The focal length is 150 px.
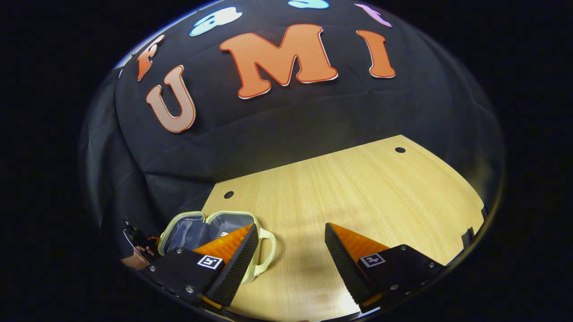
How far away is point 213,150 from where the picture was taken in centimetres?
61.3

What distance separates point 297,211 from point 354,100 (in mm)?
548

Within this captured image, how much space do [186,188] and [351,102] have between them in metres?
0.937

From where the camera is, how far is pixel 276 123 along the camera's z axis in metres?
0.557

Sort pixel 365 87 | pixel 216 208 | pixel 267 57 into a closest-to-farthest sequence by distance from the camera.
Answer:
pixel 267 57 < pixel 365 87 < pixel 216 208

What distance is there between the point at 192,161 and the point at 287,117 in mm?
510

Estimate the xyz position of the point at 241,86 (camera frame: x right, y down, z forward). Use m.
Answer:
(-0.169, -0.328, 0.435)

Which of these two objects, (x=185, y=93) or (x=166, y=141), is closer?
(x=185, y=93)

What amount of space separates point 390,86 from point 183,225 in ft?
3.798

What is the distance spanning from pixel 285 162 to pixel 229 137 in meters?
0.299

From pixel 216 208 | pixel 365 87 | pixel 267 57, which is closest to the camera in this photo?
pixel 267 57

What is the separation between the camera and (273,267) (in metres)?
0.312

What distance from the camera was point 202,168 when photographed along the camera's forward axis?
0.638 meters

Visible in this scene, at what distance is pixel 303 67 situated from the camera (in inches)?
15.59

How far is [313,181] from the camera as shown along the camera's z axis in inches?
23.02

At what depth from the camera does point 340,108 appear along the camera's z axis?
1.700 feet

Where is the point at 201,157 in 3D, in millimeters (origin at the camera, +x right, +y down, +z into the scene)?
(-423, -42, 611)

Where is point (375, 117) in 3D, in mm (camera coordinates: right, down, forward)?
(415, -251, 547)

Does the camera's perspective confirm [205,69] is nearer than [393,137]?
Yes

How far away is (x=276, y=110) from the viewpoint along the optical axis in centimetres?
51.7

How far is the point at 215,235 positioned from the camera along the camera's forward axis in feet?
1.492

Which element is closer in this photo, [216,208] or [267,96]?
[267,96]

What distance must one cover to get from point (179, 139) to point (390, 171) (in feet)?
3.121
